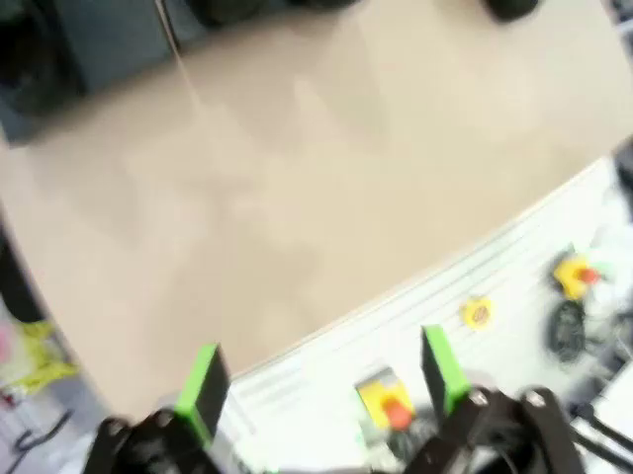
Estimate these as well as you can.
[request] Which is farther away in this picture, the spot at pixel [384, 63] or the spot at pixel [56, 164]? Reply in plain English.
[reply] The spot at pixel [384, 63], by depth.
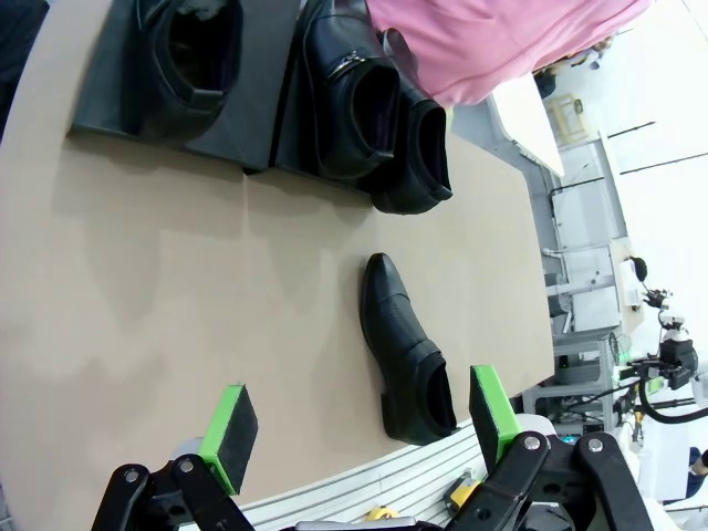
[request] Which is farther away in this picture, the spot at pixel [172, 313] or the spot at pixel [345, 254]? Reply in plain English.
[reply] The spot at pixel [345, 254], by depth.
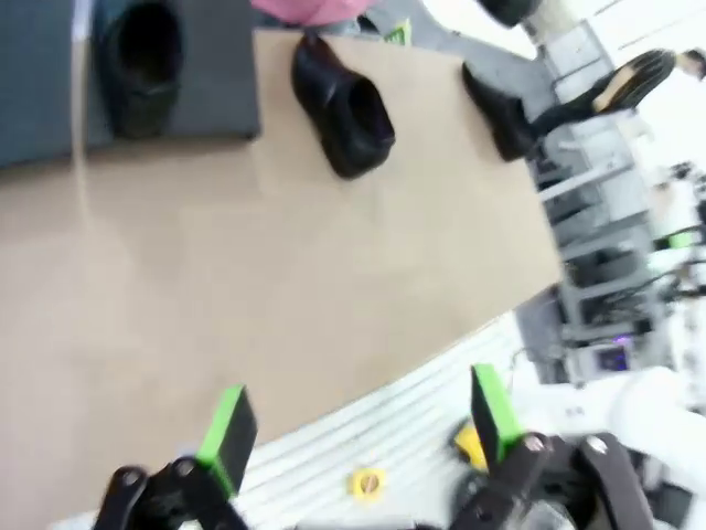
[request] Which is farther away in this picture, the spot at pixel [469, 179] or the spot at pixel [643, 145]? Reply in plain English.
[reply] The spot at pixel [643, 145], by depth.
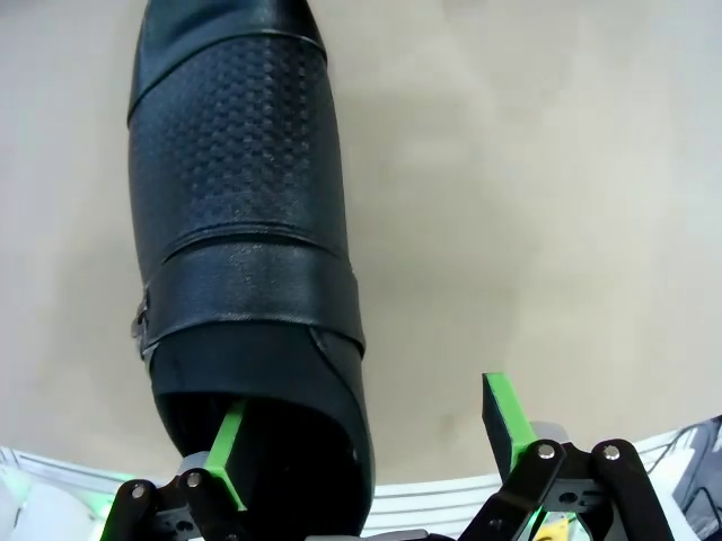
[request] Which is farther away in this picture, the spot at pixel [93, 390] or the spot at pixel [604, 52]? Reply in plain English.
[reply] The spot at pixel [93, 390], by depth.
